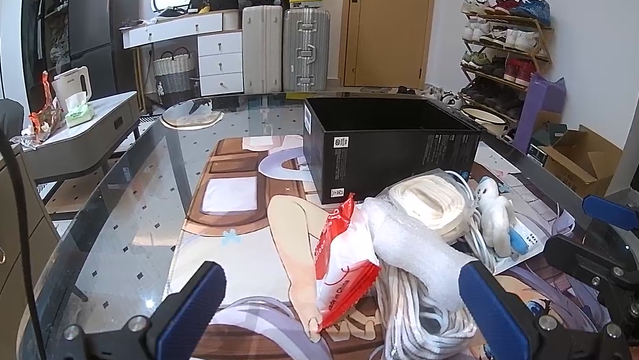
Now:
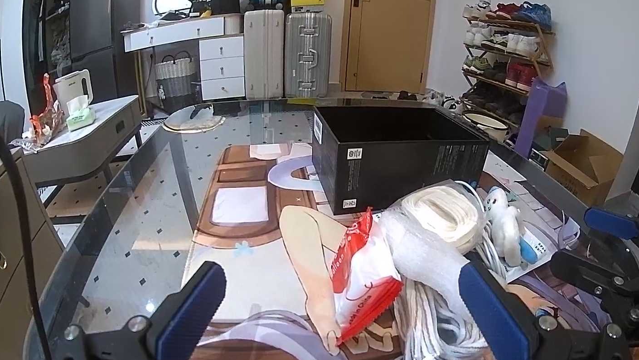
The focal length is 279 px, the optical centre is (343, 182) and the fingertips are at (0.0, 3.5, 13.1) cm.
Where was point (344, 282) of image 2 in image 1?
[325, 268]
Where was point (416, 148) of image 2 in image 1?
[404, 137]
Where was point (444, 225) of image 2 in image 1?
[430, 213]
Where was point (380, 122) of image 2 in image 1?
[369, 112]
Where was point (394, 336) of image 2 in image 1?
[376, 324]
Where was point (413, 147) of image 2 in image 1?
[401, 136]
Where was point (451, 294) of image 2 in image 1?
[432, 282]
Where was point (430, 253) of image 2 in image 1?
[411, 238]
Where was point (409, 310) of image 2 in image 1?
[390, 298]
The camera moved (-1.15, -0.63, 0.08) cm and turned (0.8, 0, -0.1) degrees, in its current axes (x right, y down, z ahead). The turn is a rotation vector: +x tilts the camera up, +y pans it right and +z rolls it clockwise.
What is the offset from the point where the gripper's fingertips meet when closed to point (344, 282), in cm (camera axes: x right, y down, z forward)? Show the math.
Match in image 1: (325, 268)
Lens distortion: small
Without the rotation = (325, 268) rotated by (-0.8, 0, 0.1) degrees = (325, 272)
Disparity in x = 325 - 344 = -19 px
Pixels from centre = 325 - 343 = -18 px
Depth = (focal length · move right - pixels from centre · move ahead) / disparity = (279 · (-1.15) - (-18) · 0.08) / (-19) = (-320.85 - (-1.44)) / (-19) = -319.41 / (-19) = 16.8 cm
Right of the camera ≈ 0.0 cm
Down from the camera ≈ 6.3 cm
Offset = (right, down, depth) - fingertips = (0.0, 6.3, 16.8) - (0.0, 3.5, 13.1) = (0.0, 2.8, 3.7) cm
Would the fingertips close on that exact spot? no
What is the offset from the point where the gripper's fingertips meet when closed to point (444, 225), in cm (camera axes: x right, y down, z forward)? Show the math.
Match in image 1: (430, 213)
Lens distortion: too large to triangulate
Depth ≈ 19.4 cm
Right of the camera ≈ 7.4 cm
Down from the camera ≈ 3.2 cm
Offset = (right, down, depth) - fingertips = (7.4, 3.2, 19.4) - (0.0, 3.5, 13.1) = (7.4, -0.3, 6.3) cm
Would the fingertips close on that exact spot? no
